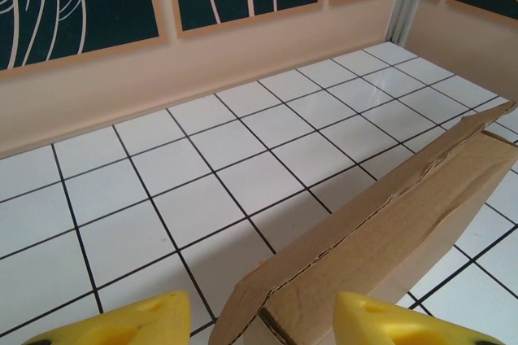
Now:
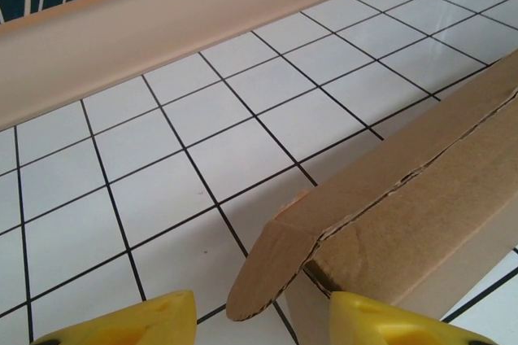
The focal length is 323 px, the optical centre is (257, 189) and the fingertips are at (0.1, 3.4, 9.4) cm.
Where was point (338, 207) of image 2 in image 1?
[281, 272]
